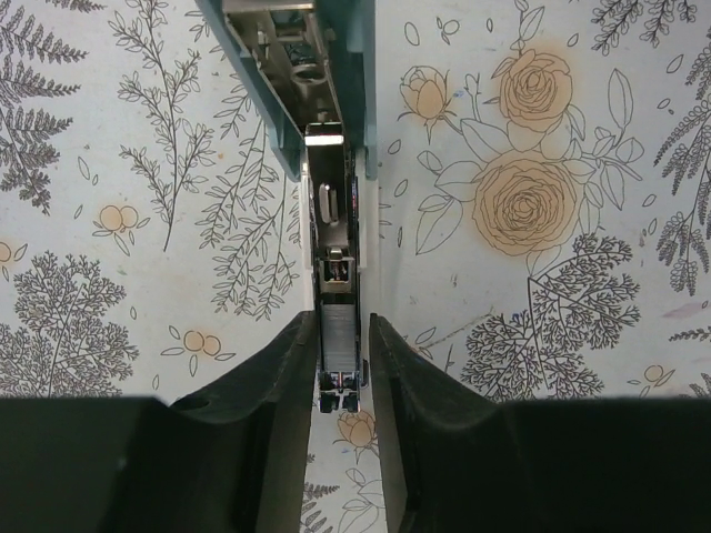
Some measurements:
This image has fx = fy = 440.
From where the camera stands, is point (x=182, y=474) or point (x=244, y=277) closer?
point (x=182, y=474)
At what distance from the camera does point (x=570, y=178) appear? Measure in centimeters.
16.3
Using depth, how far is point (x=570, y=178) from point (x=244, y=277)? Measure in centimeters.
13.2
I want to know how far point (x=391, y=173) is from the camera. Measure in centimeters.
16.6
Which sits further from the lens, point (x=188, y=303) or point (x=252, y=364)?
point (x=188, y=303)
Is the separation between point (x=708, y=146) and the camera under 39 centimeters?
yes
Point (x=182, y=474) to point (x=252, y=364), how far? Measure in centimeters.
5.9
